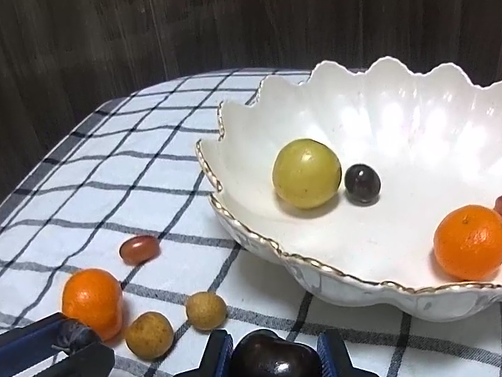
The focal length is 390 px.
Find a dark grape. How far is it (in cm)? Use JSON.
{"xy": [361, 183], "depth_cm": 26.2}
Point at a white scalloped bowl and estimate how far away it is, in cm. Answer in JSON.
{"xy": [419, 306], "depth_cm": 15.5}
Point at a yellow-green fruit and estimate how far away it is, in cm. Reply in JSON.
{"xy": [307, 172], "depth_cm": 24.8}
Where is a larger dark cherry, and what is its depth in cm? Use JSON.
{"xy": [274, 372], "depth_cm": 10.6}
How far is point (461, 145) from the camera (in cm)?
30.6
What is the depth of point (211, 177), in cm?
22.1
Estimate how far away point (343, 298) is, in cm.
16.9
